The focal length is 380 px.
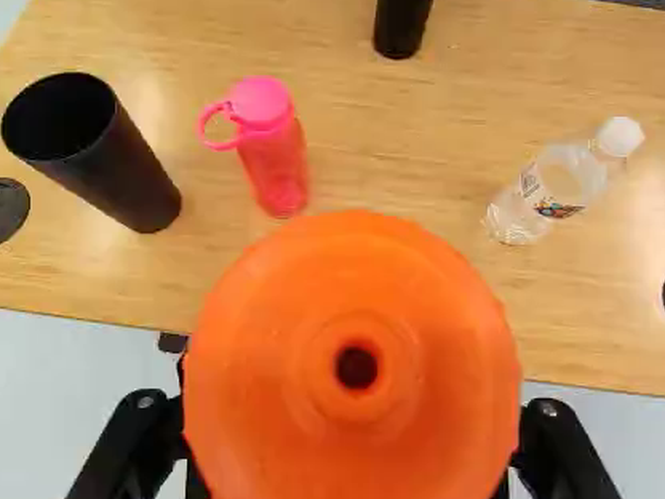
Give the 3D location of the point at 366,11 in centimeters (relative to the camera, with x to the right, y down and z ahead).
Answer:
(5.2, -36.8, 57.1)

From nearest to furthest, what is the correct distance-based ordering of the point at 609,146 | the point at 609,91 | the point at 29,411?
the point at 609,146, the point at 609,91, the point at 29,411

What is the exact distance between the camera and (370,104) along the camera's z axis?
511 millimetres

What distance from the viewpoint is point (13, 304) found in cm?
41.6

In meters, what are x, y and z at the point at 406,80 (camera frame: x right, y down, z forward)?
(0.104, -0.238, 0.524)

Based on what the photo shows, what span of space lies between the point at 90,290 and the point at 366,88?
16.50 inches

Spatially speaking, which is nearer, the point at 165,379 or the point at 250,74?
the point at 250,74

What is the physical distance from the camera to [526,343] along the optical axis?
0.40 m

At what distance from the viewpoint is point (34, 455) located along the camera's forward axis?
98.9 cm

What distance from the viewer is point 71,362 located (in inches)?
41.88

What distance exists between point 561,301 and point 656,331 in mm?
105

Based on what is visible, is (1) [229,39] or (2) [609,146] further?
(1) [229,39]

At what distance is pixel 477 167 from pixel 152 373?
0.98 metres

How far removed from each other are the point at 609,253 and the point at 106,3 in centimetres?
78.5

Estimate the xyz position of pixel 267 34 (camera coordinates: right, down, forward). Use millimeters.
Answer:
(-97, -319, 554)

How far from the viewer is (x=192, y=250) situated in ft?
1.44

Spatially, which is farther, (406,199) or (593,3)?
(593,3)

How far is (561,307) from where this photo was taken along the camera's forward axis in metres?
0.42

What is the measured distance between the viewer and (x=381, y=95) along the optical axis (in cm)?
51.6

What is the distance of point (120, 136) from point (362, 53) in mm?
371

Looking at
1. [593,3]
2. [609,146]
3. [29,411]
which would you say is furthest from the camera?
[29,411]

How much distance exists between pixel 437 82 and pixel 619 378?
1.384ft

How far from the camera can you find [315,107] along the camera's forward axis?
50.8 centimetres
